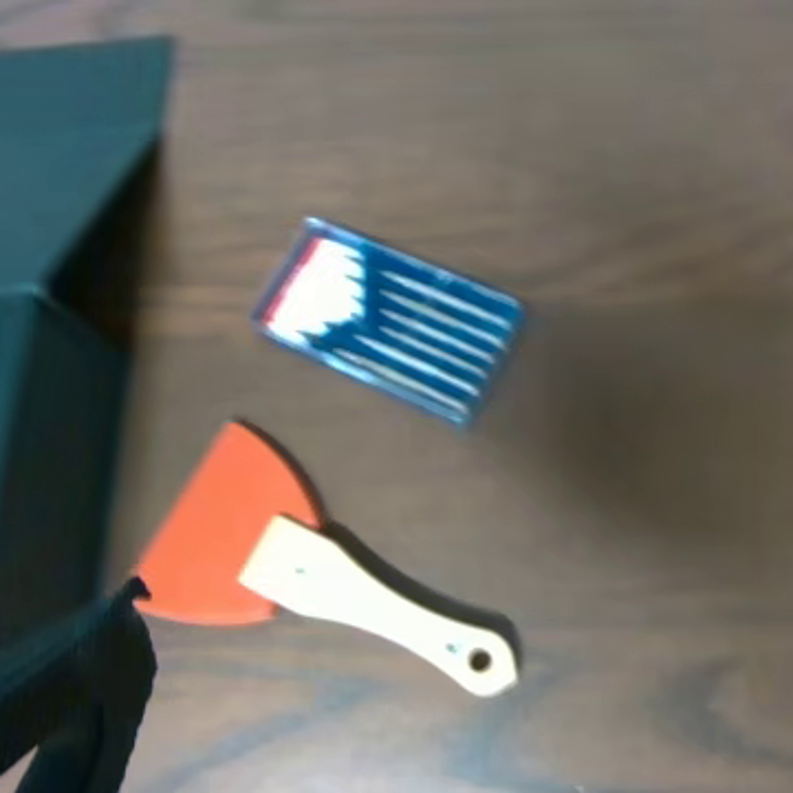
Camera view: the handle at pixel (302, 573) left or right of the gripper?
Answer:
I'd say left.
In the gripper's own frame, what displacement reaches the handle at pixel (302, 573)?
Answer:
Go 8.3 centimeters to the left, 13.5 centimeters down and 18.5 centimeters forward.
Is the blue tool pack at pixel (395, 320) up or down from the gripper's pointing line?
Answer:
Shift down.
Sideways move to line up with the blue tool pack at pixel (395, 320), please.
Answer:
Should be 4.9 centimeters to the left.
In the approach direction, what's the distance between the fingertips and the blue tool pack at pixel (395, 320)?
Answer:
Around 29.0 centimeters to go.
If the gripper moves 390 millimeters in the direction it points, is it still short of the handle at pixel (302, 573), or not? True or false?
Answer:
False
